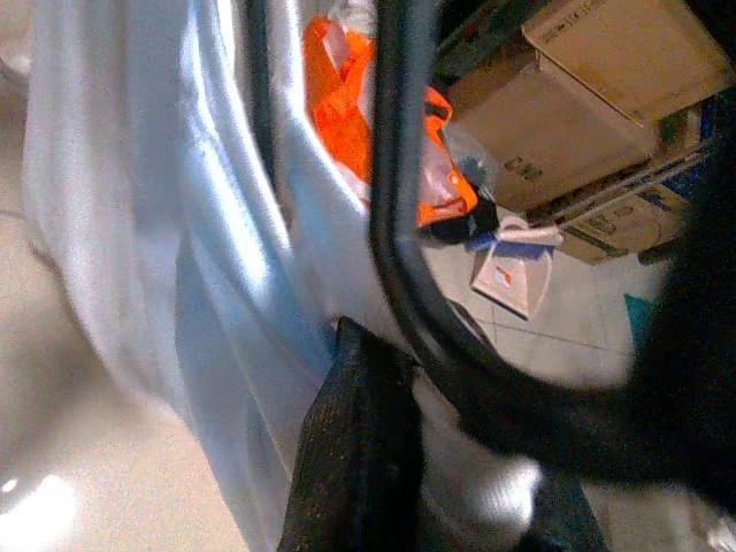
Which is closest to the camera between the spot at pixel [690, 266] and the spot at pixel [288, 224]? the spot at pixel [690, 266]
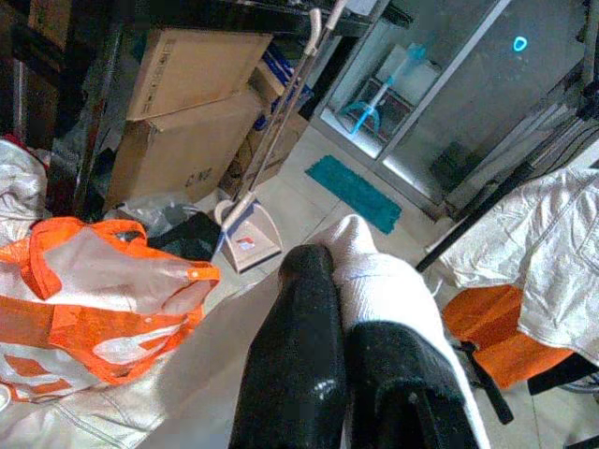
Which is closest to the camera between the spot at pixel [56, 50] and the spot at pixel [479, 330]? the spot at pixel [56, 50]
